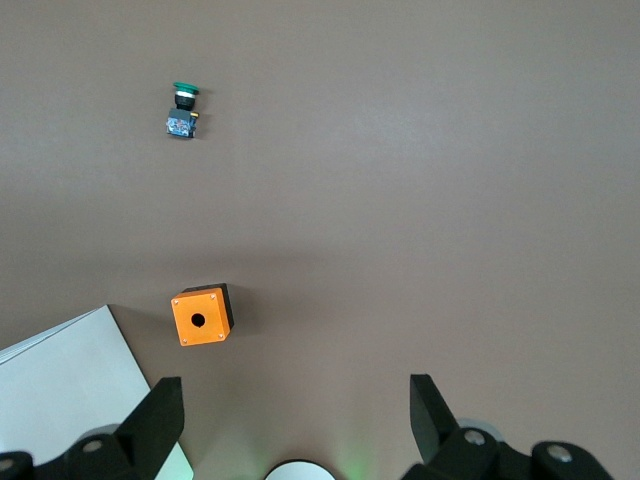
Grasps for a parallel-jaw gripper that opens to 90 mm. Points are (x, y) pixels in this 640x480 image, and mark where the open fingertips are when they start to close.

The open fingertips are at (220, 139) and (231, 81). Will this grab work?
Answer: No

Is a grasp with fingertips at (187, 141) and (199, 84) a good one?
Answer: Yes

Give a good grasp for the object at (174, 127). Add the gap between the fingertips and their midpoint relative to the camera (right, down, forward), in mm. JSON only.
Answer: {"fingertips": [[174, 138], [194, 83]], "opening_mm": 90, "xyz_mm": [-217, -205, 606]}

